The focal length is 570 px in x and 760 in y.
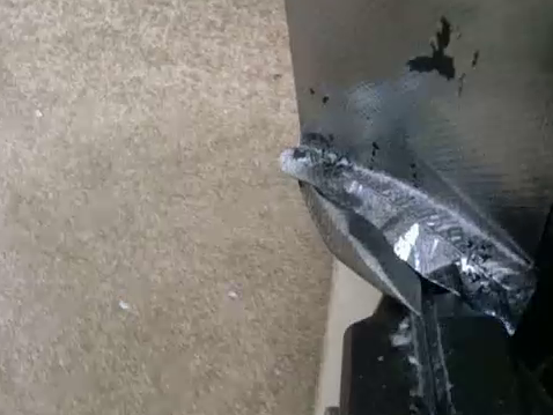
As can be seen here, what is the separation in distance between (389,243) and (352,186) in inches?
0.62

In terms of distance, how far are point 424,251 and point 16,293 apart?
311 millimetres

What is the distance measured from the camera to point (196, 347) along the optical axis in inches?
14.60

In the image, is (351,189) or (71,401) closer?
(351,189)

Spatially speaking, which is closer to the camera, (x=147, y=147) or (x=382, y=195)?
(x=382, y=195)

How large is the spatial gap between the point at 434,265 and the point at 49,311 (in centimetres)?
29.8

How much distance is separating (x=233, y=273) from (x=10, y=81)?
8.30 inches

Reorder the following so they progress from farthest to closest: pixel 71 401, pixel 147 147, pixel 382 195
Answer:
pixel 147 147 → pixel 71 401 → pixel 382 195

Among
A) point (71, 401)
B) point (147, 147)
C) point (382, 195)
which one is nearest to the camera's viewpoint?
point (382, 195)

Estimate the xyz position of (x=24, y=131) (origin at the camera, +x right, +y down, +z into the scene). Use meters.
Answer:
(-0.179, -0.040, 0.448)

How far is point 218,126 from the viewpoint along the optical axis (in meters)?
0.474

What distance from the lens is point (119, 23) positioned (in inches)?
20.50

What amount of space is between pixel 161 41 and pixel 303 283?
220mm

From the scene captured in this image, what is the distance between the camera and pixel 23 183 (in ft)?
1.393

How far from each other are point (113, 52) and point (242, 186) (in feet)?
0.486

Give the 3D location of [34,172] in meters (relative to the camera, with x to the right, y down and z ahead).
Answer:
(-0.166, -0.017, 0.430)

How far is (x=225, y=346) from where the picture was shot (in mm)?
373

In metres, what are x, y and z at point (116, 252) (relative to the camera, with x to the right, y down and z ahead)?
(-0.105, 0.024, 0.403)

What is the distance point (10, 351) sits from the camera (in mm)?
360

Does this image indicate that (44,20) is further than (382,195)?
Yes

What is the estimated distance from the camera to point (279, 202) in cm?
43.9

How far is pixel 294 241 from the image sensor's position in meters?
0.422

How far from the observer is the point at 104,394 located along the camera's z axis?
351mm
